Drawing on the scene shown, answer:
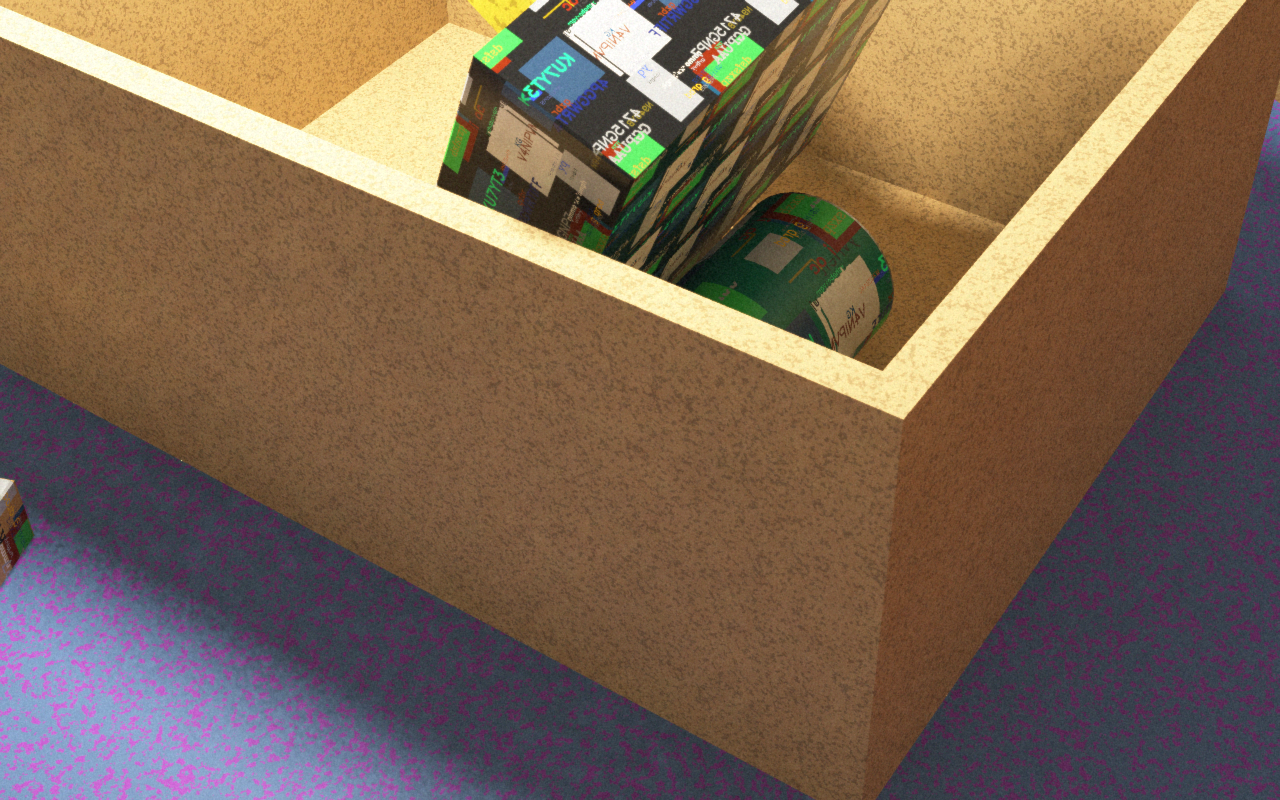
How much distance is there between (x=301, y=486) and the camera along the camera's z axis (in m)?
0.634

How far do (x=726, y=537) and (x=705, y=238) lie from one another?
182mm

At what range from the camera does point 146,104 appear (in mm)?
549

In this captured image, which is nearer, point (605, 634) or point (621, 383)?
point (621, 383)

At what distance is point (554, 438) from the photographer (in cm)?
52.9

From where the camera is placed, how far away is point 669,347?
0.475 metres

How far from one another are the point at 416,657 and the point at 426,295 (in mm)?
142

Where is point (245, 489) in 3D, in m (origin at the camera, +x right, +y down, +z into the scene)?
(-0.142, 0.032, 0.660)

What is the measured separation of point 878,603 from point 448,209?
0.521 feet

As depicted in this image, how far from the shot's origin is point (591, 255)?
1.601ft

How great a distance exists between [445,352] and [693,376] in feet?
0.304

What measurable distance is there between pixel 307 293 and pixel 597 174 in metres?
0.117

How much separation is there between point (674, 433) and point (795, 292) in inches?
6.24

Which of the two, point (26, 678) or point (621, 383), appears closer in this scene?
point (621, 383)

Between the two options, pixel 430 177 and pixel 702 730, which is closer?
pixel 702 730

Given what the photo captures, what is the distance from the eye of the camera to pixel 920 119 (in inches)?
29.79

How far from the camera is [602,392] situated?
1.649 feet

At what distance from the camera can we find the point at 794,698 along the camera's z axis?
53.7 centimetres

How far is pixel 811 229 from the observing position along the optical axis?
659 millimetres

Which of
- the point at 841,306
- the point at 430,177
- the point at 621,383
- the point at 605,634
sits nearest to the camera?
the point at 621,383

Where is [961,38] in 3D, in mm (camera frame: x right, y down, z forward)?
(127, -142, 721)

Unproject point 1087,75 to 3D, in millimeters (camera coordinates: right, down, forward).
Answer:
(171, -124, 698)

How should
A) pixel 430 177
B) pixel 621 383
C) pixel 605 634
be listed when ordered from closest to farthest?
1. pixel 621 383
2. pixel 605 634
3. pixel 430 177
